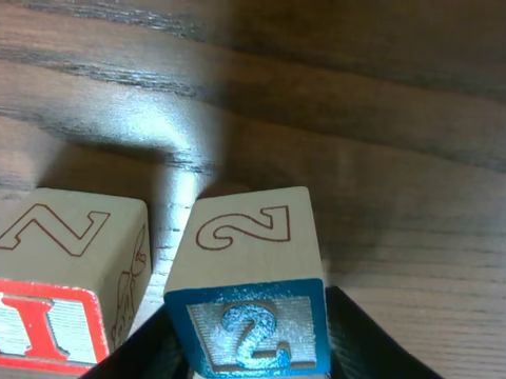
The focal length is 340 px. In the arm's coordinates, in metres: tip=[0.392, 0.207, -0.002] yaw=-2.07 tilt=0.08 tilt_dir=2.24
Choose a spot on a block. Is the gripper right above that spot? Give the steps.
Block: pixel (44, 283)
Spot straight below the gripper: (254, 288)
Offset right in the picture: about -0.039 m
Offset up in the picture: about 0.029 m
Picture right, in the arm's axes = (cos(yaw), sin(yaw)) = (cos(-2.07), sin(-2.07)) = (-0.479, -0.878)
Picture up, in the arm's axes = (-sin(yaw), cos(yaw)) = (0.878, -0.479)
Move = offset right * picture right + offset up * picture up = -0.039 * (-0.479, -0.878) + 0.029 * (0.878, -0.479) = (0.044, 0.020) m
New position = tip + move = (0.392, 0.207) + (0.044, 0.020) = (0.436, 0.227) m
Distance to move = sqrt(0.044^2 + 0.020^2) = 0.048 m
Lined up (within 0.02 m)? 0.048 >= 0.02, so no
